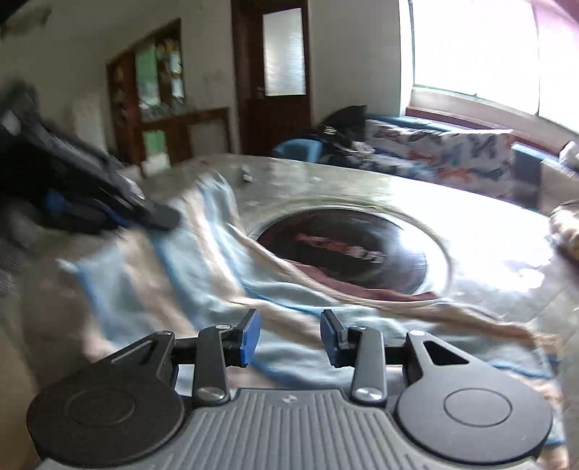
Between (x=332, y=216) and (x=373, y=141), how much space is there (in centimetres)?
165.1

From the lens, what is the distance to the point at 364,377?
0.06 m

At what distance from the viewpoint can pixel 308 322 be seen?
0.21 metres

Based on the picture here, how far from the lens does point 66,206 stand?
15.9 cm

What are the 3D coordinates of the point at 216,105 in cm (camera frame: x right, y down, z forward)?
(-80.6, -161.2, 261.0)

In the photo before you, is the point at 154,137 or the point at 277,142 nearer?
the point at 277,142

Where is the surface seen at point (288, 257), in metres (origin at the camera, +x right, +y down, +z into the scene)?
(0.000, 0.008, 0.323)

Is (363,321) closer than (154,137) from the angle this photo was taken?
Yes

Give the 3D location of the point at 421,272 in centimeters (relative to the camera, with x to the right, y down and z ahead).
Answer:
(14.9, 2.5, 27.7)

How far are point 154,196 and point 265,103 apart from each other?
97.96 inches

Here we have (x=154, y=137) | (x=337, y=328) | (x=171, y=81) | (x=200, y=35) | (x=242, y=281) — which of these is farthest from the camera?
(x=154, y=137)

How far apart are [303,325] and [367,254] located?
15.0 cm

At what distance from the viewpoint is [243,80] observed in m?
2.41

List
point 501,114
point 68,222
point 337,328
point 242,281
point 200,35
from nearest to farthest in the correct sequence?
1. point 337,328
2. point 68,222
3. point 242,281
4. point 501,114
5. point 200,35

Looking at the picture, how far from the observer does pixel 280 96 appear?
242.9 centimetres

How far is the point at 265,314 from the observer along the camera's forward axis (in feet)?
0.72

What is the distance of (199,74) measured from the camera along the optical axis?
2496 mm

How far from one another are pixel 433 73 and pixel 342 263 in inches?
111.34

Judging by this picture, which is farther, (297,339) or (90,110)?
(90,110)

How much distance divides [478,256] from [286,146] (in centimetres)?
142.5

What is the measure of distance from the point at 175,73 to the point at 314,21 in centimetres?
213.5

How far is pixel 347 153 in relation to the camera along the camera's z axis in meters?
1.54

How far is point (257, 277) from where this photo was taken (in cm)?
26.9
